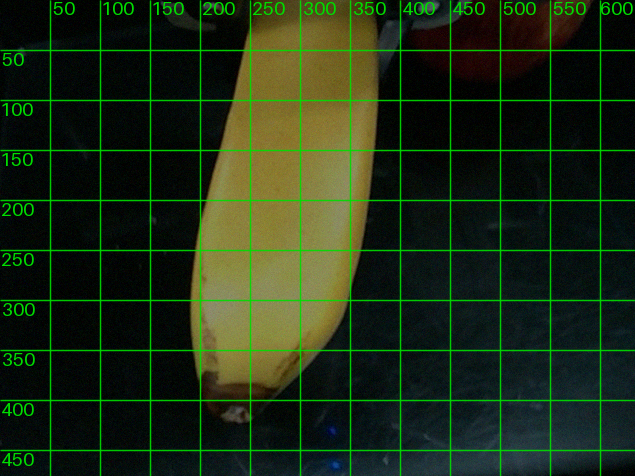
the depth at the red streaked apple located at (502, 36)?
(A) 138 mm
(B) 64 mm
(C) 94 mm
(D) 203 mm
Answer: D
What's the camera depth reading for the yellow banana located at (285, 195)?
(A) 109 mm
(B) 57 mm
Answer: A
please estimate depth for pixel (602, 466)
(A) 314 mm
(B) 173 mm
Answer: B
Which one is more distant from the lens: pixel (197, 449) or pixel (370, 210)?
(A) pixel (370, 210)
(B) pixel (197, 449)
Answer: A
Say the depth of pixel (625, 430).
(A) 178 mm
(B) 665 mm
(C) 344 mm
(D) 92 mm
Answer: A
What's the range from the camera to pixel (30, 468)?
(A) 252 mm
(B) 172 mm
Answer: B
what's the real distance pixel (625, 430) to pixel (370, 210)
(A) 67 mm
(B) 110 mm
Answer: B
